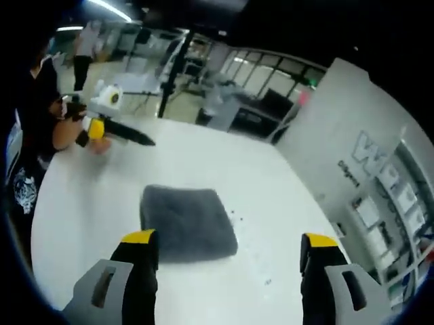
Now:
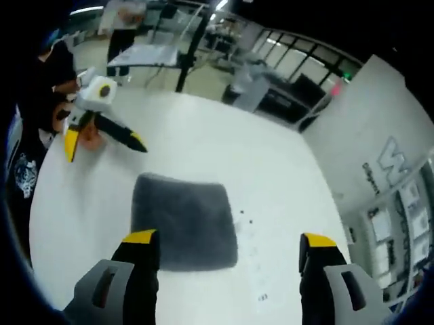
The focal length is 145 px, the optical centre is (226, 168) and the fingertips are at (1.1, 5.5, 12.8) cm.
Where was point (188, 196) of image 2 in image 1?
[187, 200]
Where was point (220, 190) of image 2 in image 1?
[212, 194]
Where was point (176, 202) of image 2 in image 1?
[179, 204]
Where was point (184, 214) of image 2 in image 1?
[188, 214]
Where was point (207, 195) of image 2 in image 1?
[203, 199]
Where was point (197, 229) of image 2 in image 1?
[199, 227]
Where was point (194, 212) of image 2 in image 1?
[195, 212]
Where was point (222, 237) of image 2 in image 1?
[221, 232]
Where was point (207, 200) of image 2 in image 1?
[203, 203]
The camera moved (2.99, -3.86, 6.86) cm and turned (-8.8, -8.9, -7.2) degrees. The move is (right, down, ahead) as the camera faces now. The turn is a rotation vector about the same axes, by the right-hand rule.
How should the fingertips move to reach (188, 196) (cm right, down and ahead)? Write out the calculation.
Match in image 1: (187, 200)
Lens distortion: small
Without the rotation = (187, 200) rotated by (8.8, 8.9, 7.2) degrees = (209, 173)
Shift in y = 173 - 196 = -23 px
Pixels from centre = 173 - 168 = 5 px
Depth = (focal length * move down - pixels from centre * move ahead) / shift = (145 * (-3.86) - 5 * 6.86) / (-23) = (-559.7 - 34.3) / (-23) = -594 / (-23) = 25.8 cm
Right of the camera ~ -7.0 cm
Down from the camera ~ 5.1 cm
From the fingertips = (right, down, depth) - fingertips = (-7.0, 5.1, 25.8) - (1.1, 5.5, 12.8) = (-8.1, -0.4, 13.0) cm
Would closing now pinch that exact spot? no
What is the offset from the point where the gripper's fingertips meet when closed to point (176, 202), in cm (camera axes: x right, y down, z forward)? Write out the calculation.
Match in image 1: (179, 204)
Lens distortion: small
Without the rotation = (179, 204) rotated by (8.8, 8.9, 7.2) degrees = (201, 176)
Shift in y = 176 - 202 = -26 px
Pixels from centre = 176 - 168 = 8 px
Depth = (focal length * move down - pixels from centre * move ahead) / shift = (145 * (-3.86) - 8 * 6.86) / (-26) = (-559.7 - 54.88) / (-26) = -614.58 / (-26) = 23.6 cm
Right of the camera ~ -8.6 cm
Down from the camera ~ 5.8 cm
From the fingertips = (right, down, depth) - fingertips = (-8.6, 5.8, 23.6) - (1.1, 5.5, 12.8) = (-9.7, 0.3, 10.8) cm
Would closing now pinch that exact spot? no
